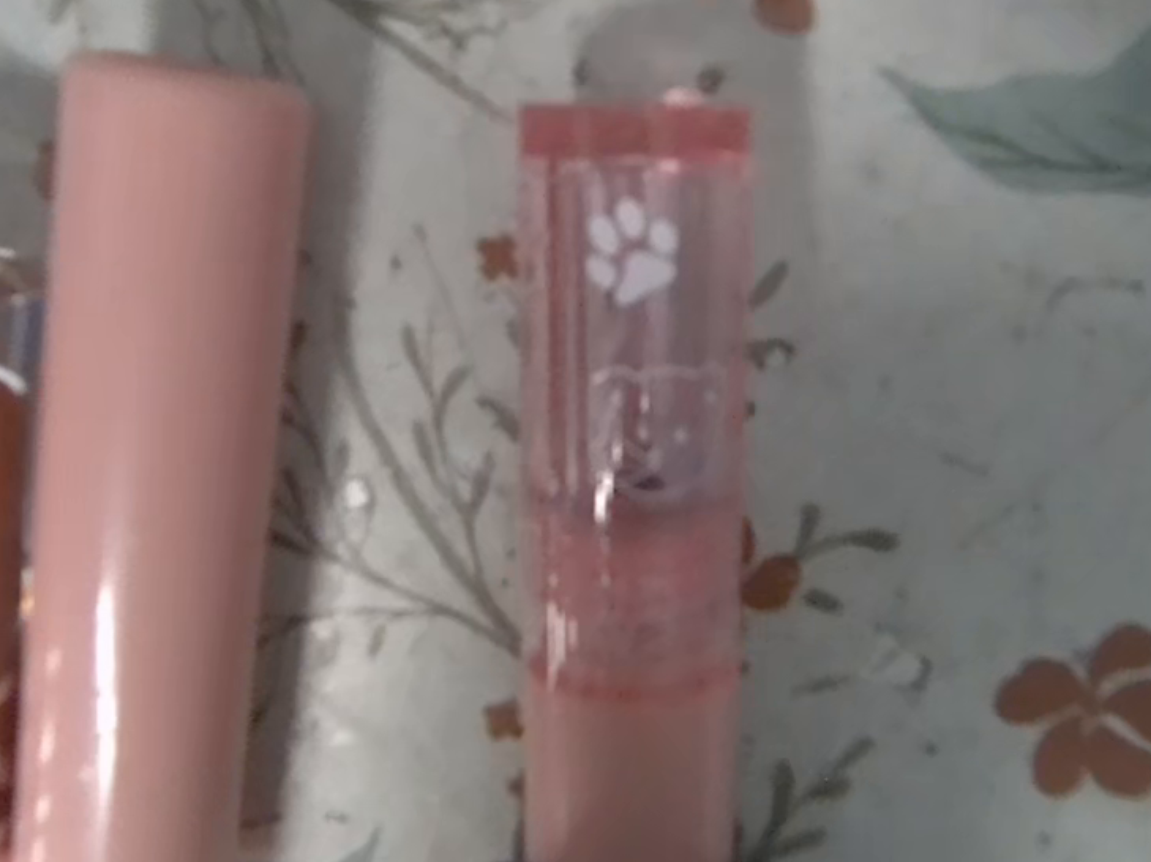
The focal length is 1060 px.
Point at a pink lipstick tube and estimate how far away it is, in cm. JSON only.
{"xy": [108, 859], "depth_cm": 8.1}
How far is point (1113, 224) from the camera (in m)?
0.085
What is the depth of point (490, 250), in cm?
8.5
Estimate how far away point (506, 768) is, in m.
0.094
